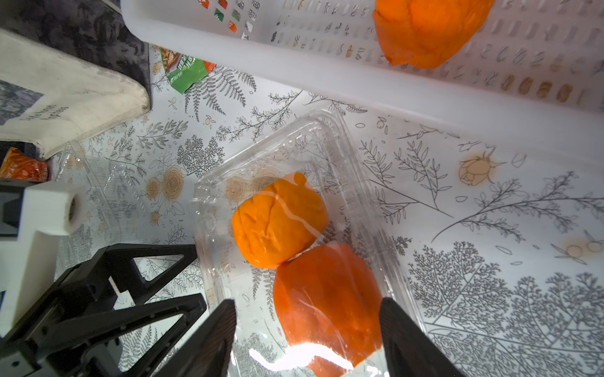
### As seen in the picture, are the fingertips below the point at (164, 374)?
No.

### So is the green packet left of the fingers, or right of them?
Left.

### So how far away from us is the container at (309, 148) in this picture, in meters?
0.200 m.

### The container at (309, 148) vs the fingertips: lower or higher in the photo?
Higher.

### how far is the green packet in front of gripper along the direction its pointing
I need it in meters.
0.237 m.

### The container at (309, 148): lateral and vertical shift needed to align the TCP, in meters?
Right by 0.003 m, then up by 0.031 m.

